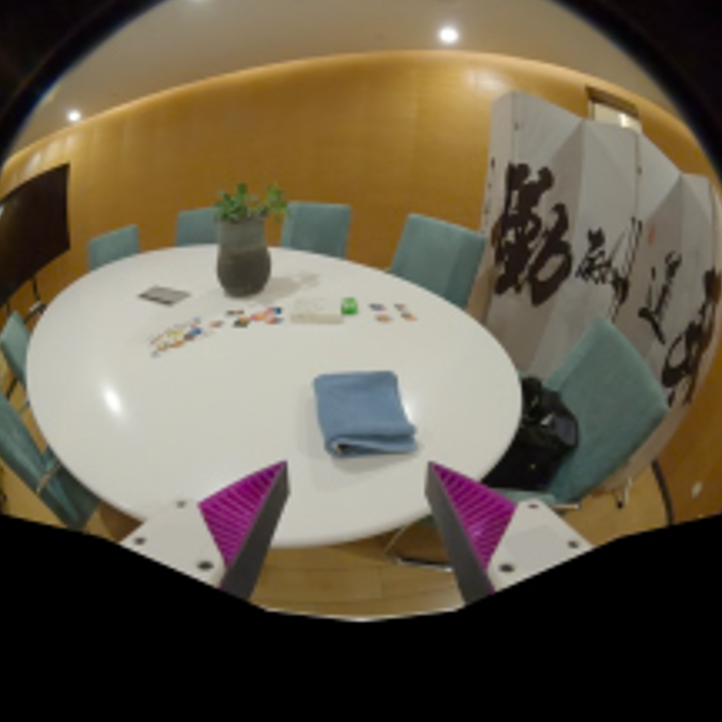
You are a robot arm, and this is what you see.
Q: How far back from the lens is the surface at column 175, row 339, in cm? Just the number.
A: 73.3
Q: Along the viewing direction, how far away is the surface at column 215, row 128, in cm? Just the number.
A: 211.9
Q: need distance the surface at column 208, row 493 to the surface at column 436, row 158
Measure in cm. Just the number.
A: 289.3
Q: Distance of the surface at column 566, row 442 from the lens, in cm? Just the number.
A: 62.8
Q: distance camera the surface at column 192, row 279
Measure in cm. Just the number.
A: 112.1
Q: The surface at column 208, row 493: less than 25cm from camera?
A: No.
